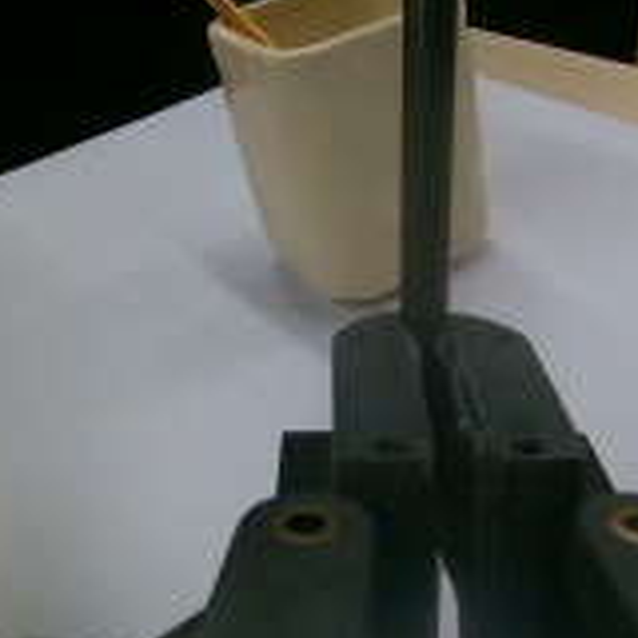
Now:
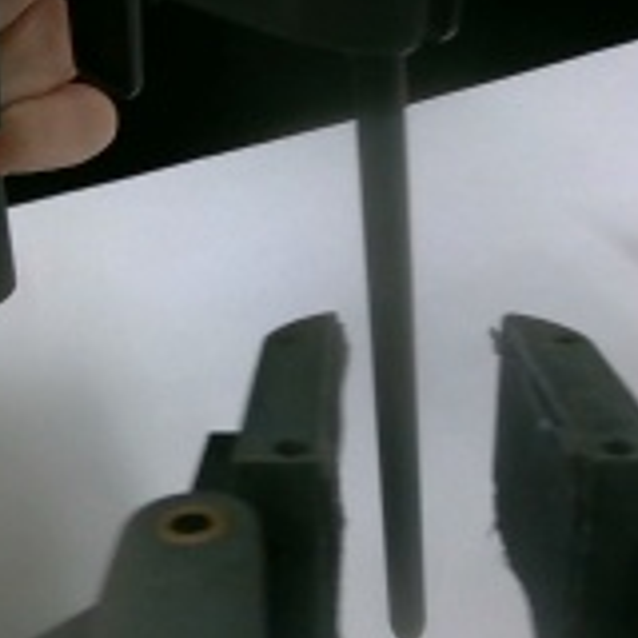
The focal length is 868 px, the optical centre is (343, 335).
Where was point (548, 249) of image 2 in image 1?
[140, 267]
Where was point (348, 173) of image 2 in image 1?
out of view
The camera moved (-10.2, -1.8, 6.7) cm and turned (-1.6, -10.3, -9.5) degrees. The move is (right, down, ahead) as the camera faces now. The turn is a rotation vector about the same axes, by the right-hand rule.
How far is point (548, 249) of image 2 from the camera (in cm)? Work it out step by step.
Same point in image 1: (140, 267)
Lens distortion: small
Corrected for the turn = (140, 267) rotated by (1.6, 10.3, 9.5) degrees = (314, 225)
Parallax in x = 314 - 548 = -234 px
Pixels from centre = 314 - 343 = -29 px
Depth = (focal length × move right - pixels from centre × move ahead) / parallax = (868 × (-10.2) - (-29) × 6.7) / (-234) = (-8853.6 - (-194.3)) / (-234) = -8659.3 / (-234) = 37.0 cm
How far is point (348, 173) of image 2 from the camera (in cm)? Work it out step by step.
Same point in image 1: out of view, so can't triangulate
Estimated depth ≈ 46.7 cm
